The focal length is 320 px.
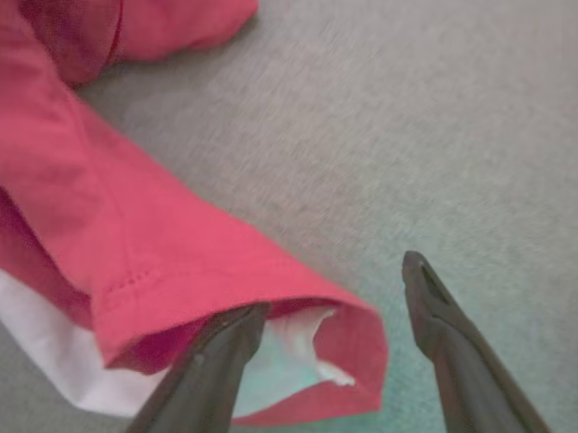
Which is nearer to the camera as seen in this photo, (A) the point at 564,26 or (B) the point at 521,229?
(B) the point at 521,229

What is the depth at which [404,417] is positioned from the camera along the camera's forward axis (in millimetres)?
122

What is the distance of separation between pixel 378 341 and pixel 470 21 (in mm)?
189

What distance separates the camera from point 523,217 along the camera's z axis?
141 millimetres

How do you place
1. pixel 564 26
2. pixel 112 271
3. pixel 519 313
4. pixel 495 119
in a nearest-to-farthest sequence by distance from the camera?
pixel 112 271 → pixel 519 313 → pixel 495 119 → pixel 564 26

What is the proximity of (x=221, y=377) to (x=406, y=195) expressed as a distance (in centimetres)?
11.1

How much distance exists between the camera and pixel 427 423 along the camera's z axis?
12.1 cm

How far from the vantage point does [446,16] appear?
17.9cm

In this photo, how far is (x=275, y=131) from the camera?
0.504ft

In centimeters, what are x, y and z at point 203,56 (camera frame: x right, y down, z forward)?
(-4.0, -7.7, 16.6)

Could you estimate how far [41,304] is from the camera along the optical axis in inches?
4.35

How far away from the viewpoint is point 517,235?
13.8 cm

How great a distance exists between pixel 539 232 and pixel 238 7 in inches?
7.03

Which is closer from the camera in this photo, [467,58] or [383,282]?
[383,282]

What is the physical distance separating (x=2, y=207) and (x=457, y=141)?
183mm

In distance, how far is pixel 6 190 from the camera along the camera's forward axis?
0.10 meters

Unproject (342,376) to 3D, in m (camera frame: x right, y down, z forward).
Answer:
(0.019, 0.058, 0.111)
